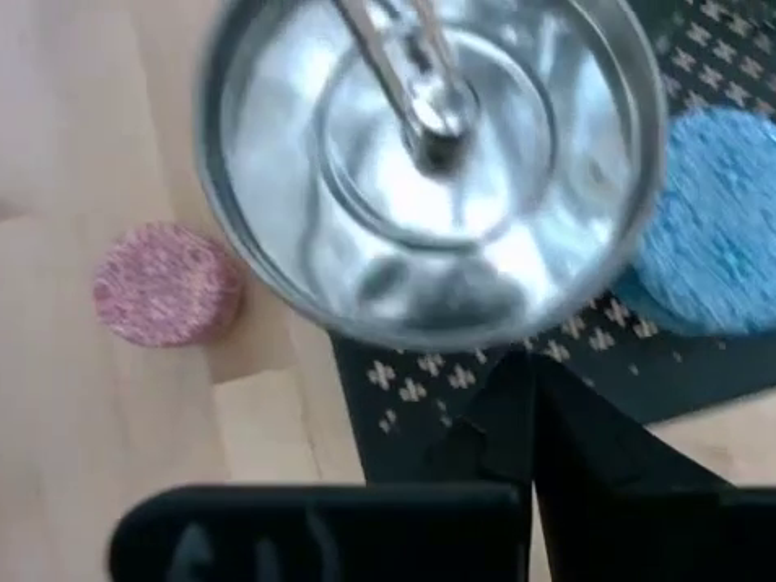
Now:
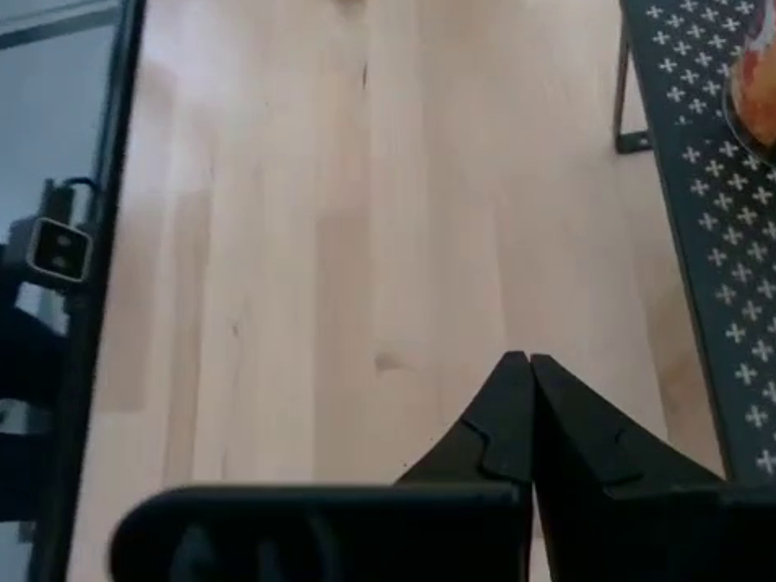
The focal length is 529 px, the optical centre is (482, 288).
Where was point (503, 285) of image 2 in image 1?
[151, 102]
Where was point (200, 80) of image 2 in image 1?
out of view
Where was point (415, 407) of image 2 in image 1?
[52, 261]
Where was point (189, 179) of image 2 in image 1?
out of view
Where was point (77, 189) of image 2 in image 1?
out of view
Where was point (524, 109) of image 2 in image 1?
out of view
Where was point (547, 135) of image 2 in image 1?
out of view
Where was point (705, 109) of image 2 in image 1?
out of view
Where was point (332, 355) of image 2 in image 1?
out of view
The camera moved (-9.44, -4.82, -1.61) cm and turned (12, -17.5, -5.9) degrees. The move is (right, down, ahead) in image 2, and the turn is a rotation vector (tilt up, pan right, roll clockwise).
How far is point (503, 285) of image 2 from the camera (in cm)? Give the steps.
In image 1: (151, 102)
Lens distortion: small
With the camera's turn undone = (151, 102) rotated by (-12, 17.5, 5.9) degrees = (367, 215)
Disparity in x = 367 − 503 = -136 px
Pixels from centre = 367 − 482 = -115 px
Depth = (focal length × move right − pixels from centre × move ahead) / disparity = (529 × (-9.44) − (-115) × (-1.61)) / (-136) = (-4993.76 − 185.15) / (-136) = -5178.91 / (-136) = 38.1 cm
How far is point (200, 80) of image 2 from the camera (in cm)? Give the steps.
In image 1: out of view, so can't triangulate
Depth by eye ≈ 48.2 cm
